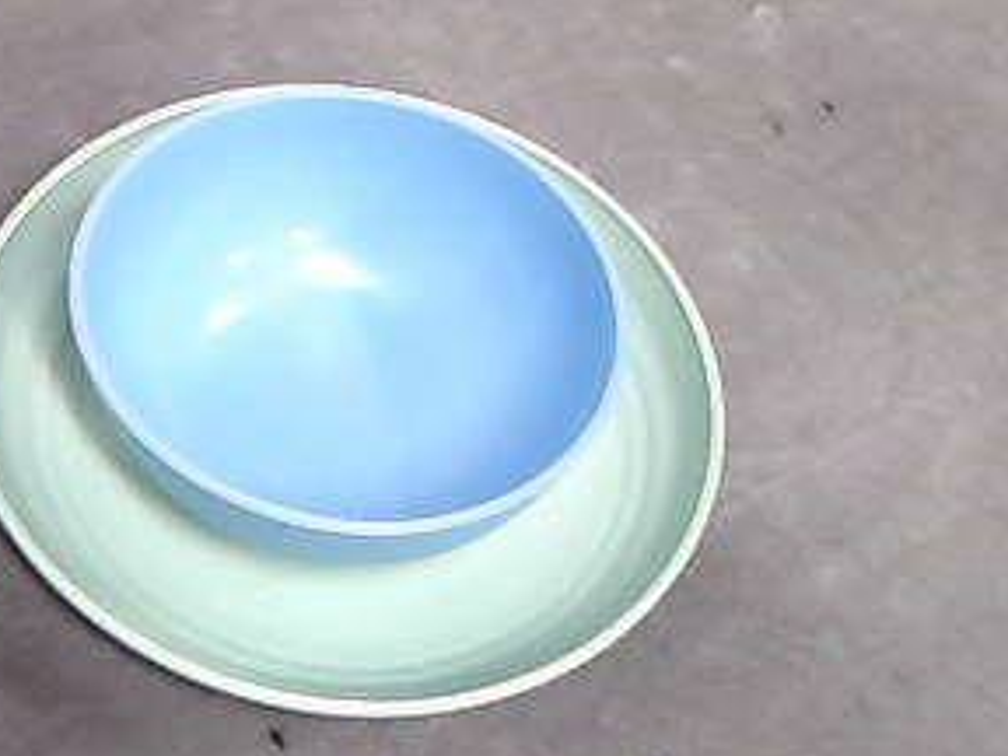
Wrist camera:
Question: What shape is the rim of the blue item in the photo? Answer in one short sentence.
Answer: Its rim is round.

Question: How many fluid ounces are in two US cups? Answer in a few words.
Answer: 16 fluid ounces

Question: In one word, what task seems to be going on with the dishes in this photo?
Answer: Stacking

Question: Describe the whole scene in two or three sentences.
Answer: A glossy blue bowl sits inside a wider, shallow pale green dish with a whitish rim. They rest on a mottled grey-brown surface with a few small dark specks. Both dishes are empty of food, and bright light reflects off the inside of the blue bowl.

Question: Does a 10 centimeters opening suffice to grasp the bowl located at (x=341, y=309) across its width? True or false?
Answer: false

